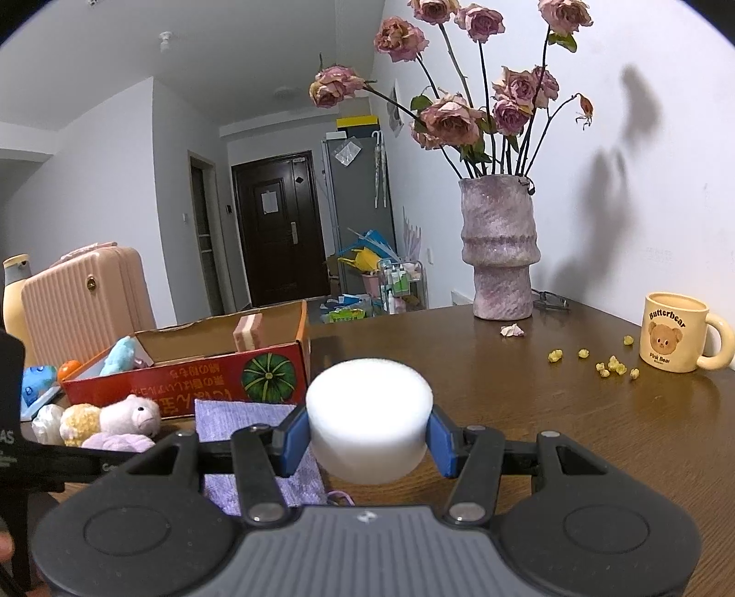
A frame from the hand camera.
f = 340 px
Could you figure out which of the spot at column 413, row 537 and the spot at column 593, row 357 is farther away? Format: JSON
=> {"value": "spot at column 593, row 357"}
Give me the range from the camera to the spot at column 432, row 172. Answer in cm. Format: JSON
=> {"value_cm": 153}
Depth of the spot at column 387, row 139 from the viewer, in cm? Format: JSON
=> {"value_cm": 254}
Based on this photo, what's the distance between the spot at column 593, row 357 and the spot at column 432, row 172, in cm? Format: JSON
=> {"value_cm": 142}
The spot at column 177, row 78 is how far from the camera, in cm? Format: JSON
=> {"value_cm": 215}
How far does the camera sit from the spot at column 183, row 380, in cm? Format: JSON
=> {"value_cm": 32}
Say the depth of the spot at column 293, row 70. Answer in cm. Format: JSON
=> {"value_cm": 267}
